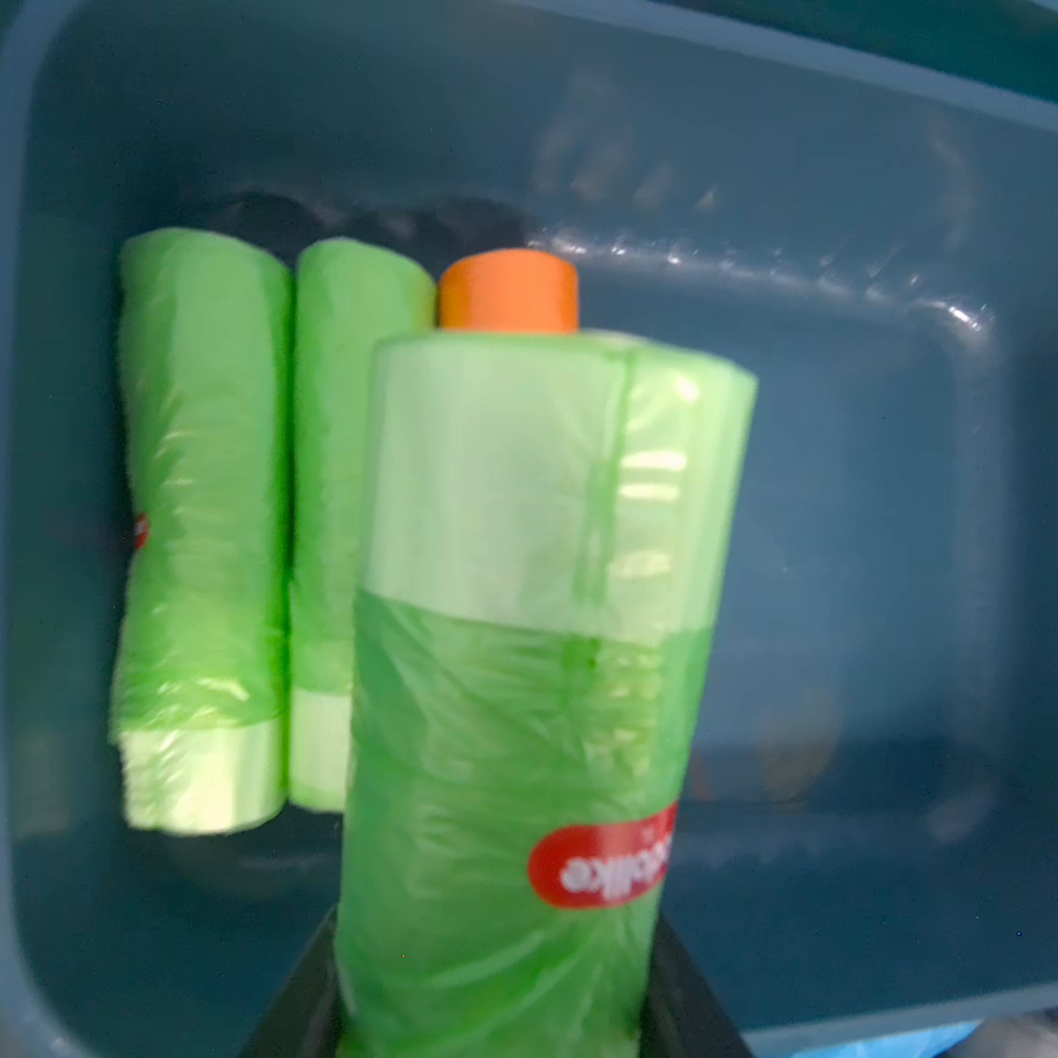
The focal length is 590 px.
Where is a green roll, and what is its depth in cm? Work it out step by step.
Position in the image: (525, 642)
Endpoints: (352, 647), (705, 673)
Span in the image = √((705 − 352)² + (673 − 647)²) = 354 px
Actual span ≈ 3.9 cm
Depth = focal length × actual span ÷ span in the image = 590 × 3.9 ÷ 354 = 6.5 cm
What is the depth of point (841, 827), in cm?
23.3
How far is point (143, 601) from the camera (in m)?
0.15
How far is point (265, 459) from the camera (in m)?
0.16
